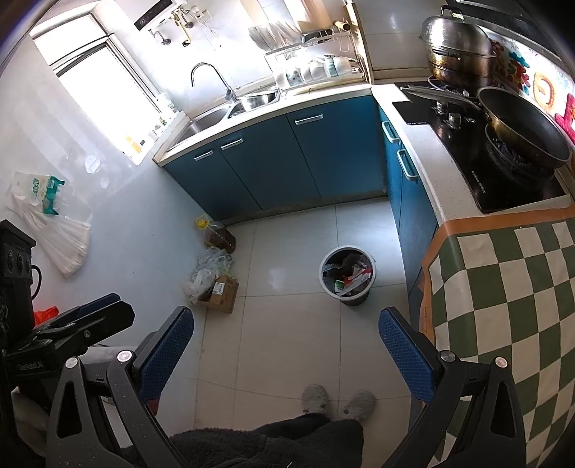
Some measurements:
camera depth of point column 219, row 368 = 120.3 cm
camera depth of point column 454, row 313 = 30.1 cm
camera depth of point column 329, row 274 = 104.8 cm
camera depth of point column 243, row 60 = 102.7 cm
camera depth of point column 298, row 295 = 127.8 cm
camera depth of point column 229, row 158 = 117.6 cm
